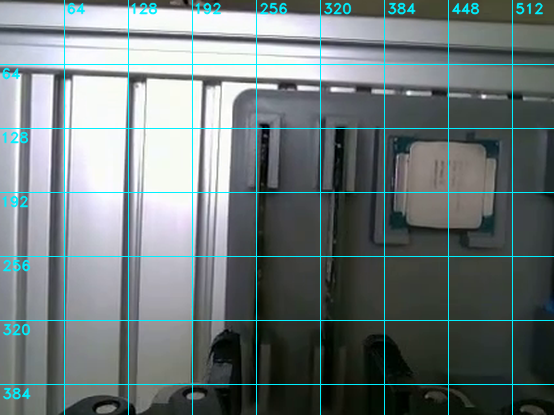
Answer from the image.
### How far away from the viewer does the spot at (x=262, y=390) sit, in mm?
248 mm.

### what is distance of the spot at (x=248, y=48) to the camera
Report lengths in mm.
267 mm.

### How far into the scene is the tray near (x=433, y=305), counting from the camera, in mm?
268 mm.

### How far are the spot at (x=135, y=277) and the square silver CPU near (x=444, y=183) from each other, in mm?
167 mm.

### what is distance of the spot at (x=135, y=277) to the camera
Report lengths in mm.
274 mm.

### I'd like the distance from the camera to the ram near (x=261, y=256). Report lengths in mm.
262 mm.

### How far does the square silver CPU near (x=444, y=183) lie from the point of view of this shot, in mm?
251 mm.

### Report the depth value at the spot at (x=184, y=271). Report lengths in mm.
273 mm.

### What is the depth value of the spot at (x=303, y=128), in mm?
259 mm.

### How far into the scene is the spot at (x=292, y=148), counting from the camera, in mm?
260 mm.

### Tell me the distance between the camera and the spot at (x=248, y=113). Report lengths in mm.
259 mm.

